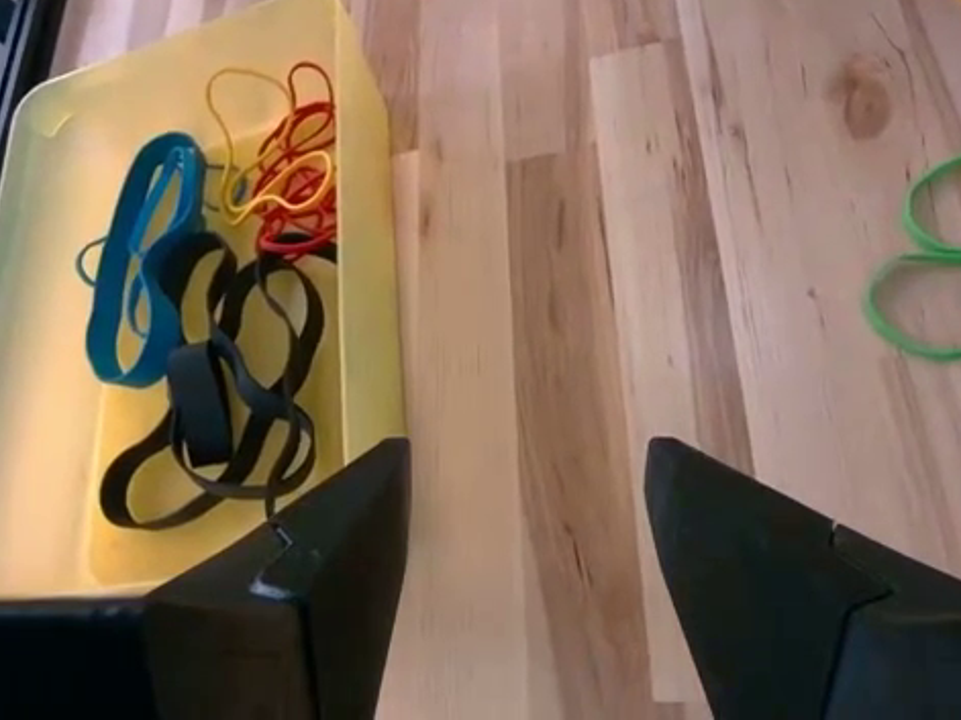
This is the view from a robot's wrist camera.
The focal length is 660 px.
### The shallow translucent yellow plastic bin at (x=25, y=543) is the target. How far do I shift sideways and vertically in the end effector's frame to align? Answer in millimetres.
215 mm to the left / 123 mm down

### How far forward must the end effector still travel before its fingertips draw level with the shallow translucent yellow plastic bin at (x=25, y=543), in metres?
0.150 m

